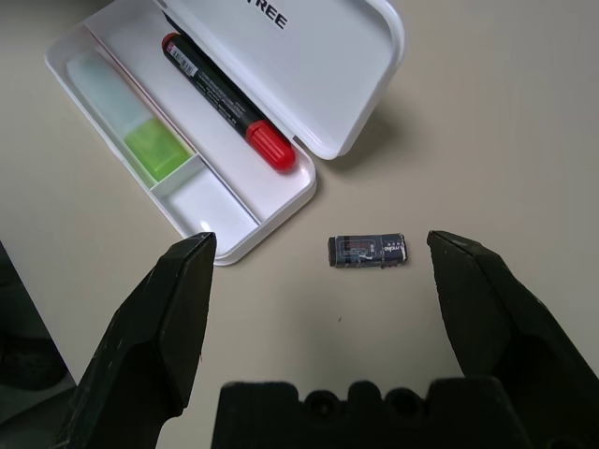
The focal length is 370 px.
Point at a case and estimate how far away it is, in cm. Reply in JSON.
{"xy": [323, 79], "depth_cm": 19.6}
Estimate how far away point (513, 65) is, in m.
0.25
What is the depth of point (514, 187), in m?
0.23
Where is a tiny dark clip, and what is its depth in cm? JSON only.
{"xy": [370, 251], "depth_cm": 20.2}
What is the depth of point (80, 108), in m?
0.24
